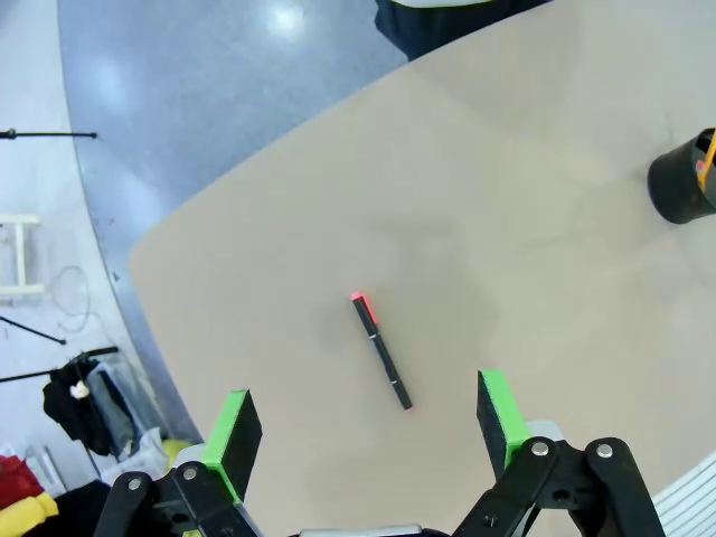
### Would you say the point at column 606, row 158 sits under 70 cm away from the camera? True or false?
True

